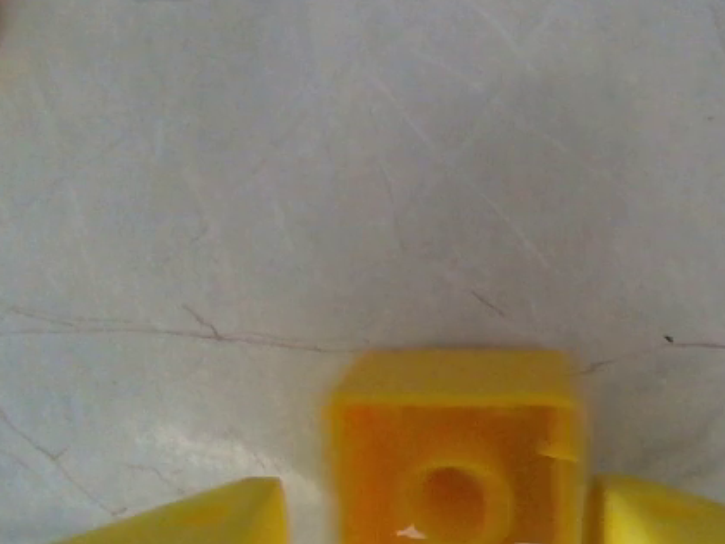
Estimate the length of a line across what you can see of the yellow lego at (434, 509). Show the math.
True size: about 3.0 cm
Endpoints: (340, 509), (579, 509)
Size in pixels = 579 - 340 = 239 px
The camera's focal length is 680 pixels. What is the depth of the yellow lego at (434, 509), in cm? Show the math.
Depth = focal length * true size / size in pixels = 680 * 3.0 / 239 = 8.5 cm
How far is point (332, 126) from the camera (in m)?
0.103
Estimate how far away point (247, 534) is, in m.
0.076
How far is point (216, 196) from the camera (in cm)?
10.7
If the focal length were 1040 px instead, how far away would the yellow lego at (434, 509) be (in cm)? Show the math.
Depth = focal length * true size / size in pixels = 1040 * 3.0 / 239 = 13.1 cm
